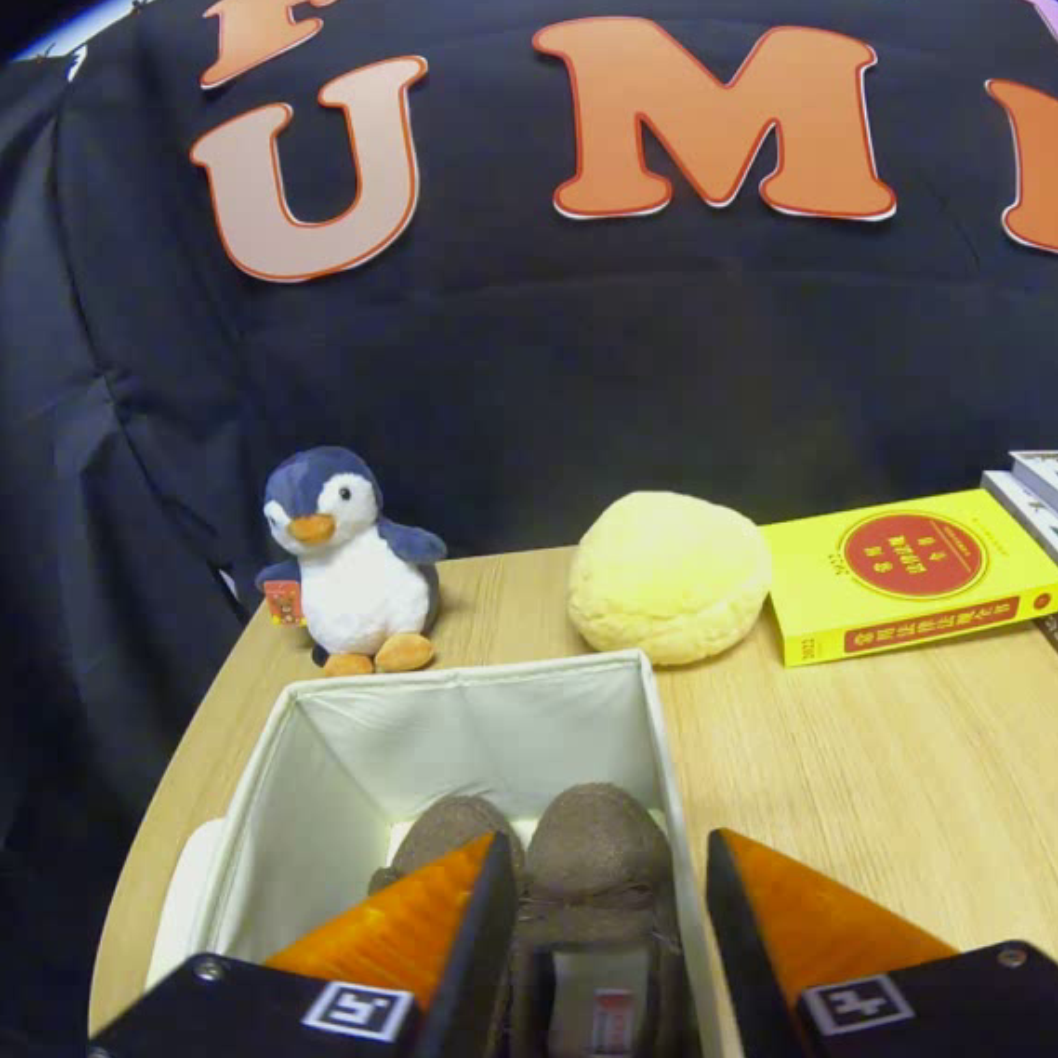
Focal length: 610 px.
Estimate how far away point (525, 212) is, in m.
0.51
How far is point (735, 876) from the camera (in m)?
0.11
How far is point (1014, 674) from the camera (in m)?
0.44
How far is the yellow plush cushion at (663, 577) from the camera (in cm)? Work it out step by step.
True size ≈ 15.0 cm
Edges: (577, 556), (761, 602)
Size in pixels = √((761 − 577)² + (602 − 556)²) = 190 px
Distance from the camera = focal length × true size ÷ size in pixels = 610 × 15.0 ÷ 190 = 48.2 cm
